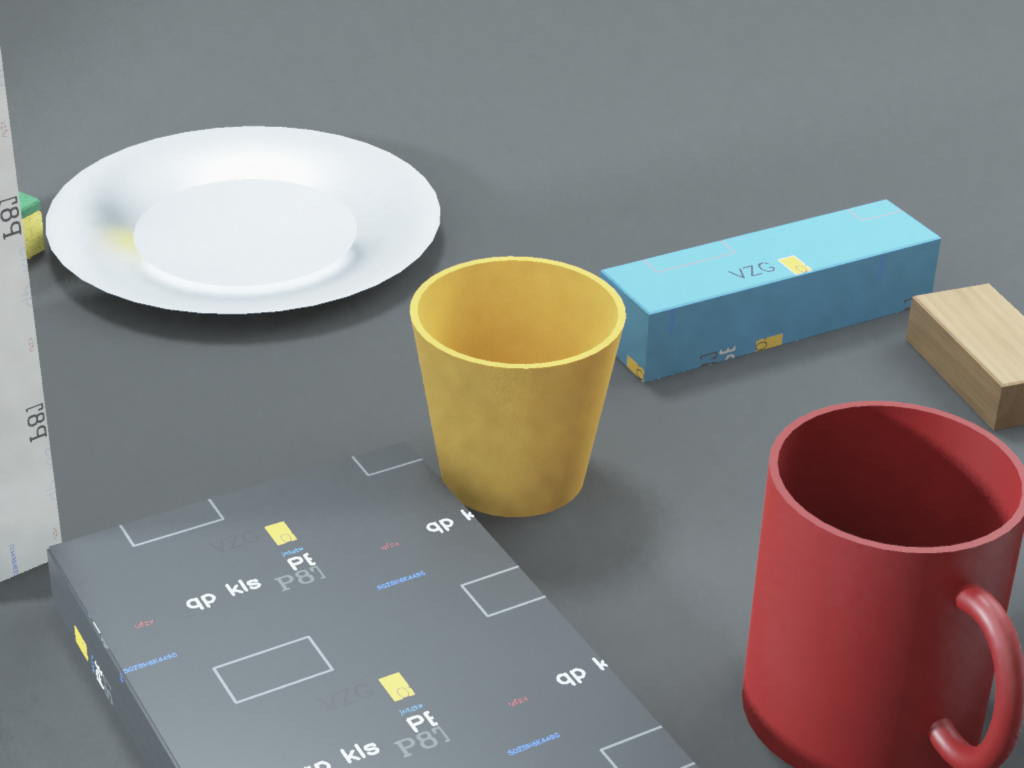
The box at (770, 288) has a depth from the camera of 951 millimeters.
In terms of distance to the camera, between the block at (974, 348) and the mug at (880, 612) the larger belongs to the block.
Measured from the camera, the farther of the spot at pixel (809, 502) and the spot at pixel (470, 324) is the spot at pixel (470, 324).
